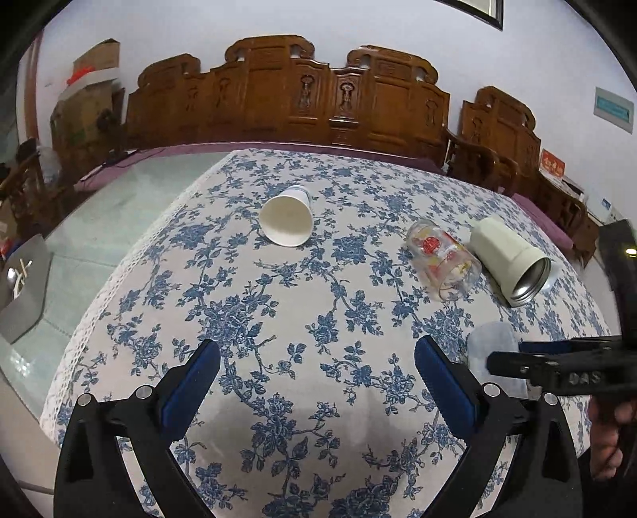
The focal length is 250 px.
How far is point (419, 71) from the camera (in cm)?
94.9
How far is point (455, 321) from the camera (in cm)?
25.2
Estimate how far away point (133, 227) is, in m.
0.339
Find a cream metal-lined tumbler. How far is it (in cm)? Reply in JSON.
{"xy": [510, 259], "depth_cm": 25.6}
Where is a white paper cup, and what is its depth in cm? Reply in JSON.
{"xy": [288, 217], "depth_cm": 30.4}
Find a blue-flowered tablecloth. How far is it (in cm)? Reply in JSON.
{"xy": [279, 319], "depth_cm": 23.6}
